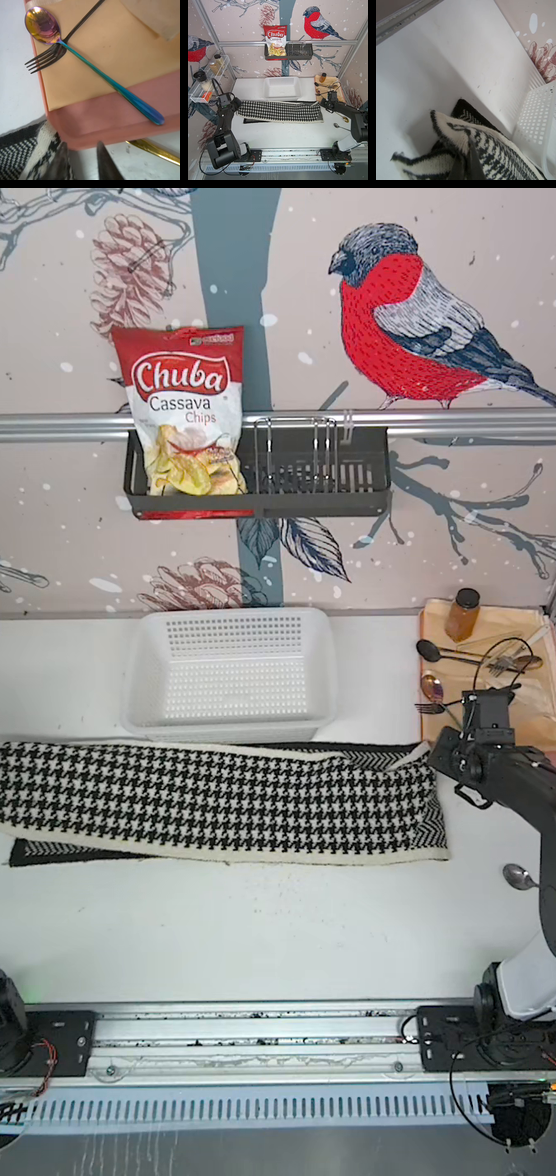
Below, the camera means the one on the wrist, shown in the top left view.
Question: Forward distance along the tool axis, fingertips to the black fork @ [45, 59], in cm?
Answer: 8.6 centimetres or so.

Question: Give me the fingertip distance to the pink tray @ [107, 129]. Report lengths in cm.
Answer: approx 4.2 centimetres

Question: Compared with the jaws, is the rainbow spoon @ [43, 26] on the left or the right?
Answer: Left.

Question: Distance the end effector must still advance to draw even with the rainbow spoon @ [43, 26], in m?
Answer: It's 0.098 metres.

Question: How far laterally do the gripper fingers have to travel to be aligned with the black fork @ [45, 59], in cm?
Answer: Best guess: 5.2 centimetres left.

